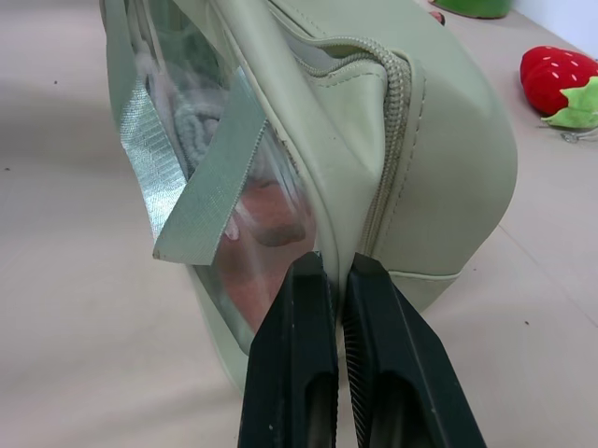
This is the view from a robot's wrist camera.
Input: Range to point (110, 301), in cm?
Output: 19.5 centimeters
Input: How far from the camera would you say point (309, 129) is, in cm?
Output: 8.3 centimeters
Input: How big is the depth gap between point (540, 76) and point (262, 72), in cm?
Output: 29.1 centimeters
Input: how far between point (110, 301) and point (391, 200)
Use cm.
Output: 16.1 centimeters
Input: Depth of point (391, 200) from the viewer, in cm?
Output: 10.7 centimeters
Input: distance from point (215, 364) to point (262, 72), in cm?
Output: 14.7 centimeters
